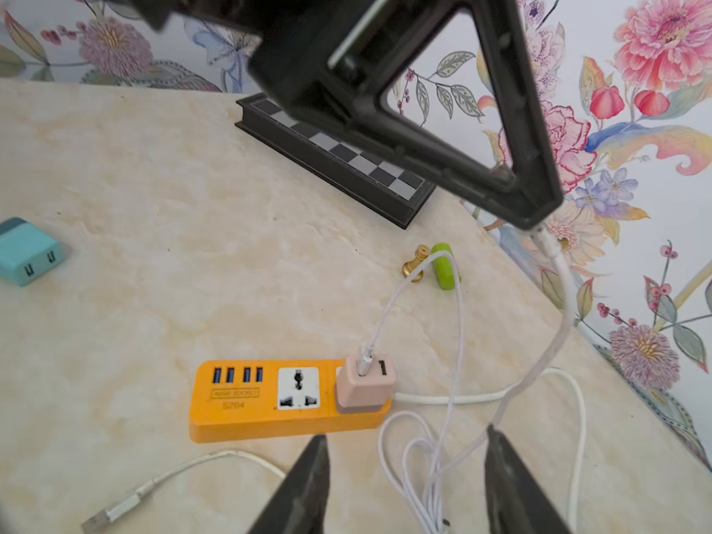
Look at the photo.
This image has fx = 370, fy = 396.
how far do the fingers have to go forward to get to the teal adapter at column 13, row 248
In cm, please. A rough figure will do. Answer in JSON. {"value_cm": 21}
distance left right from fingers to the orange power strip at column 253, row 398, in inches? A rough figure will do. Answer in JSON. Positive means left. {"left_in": 5}
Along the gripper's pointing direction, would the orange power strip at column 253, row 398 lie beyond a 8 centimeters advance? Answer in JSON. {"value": true}
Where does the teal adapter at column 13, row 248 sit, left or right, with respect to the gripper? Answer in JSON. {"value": "left"}
